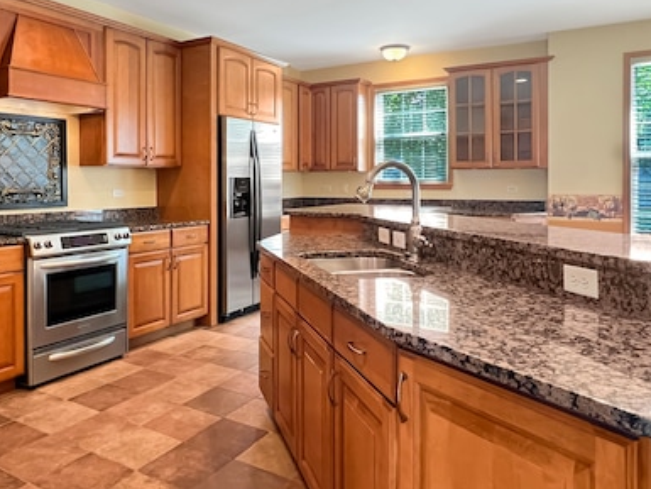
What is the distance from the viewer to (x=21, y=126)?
371 centimetres

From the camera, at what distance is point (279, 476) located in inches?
93.7

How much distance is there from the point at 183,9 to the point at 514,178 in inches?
143

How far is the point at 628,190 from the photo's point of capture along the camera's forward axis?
17.1 ft

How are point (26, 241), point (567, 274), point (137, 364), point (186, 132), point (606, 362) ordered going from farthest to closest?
point (186, 132) → point (137, 364) → point (26, 241) → point (567, 274) → point (606, 362)

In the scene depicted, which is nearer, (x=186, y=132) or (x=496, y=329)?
(x=496, y=329)

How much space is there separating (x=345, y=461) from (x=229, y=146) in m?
3.37

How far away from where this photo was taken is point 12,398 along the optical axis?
315 cm

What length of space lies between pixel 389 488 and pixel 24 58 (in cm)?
332

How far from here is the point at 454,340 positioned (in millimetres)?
1179

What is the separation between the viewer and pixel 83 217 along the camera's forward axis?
423 cm

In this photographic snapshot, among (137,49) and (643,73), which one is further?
(643,73)

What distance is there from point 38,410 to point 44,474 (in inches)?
30.2

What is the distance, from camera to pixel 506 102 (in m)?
5.61

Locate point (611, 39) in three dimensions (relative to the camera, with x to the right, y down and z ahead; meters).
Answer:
(2.61, -1.88, 5.16)

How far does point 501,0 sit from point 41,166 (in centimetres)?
377

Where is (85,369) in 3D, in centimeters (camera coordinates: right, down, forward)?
(-160, 83, 362)

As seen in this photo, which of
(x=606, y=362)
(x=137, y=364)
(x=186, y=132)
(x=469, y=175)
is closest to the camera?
(x=606, y=362)

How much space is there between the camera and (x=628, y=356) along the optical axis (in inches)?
43.4

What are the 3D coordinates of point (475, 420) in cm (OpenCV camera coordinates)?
(29, 34, 112)

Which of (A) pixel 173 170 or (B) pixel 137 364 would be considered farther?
(A) pixel 173 170

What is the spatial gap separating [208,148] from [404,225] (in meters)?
2.43

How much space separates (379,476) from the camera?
4.69ft
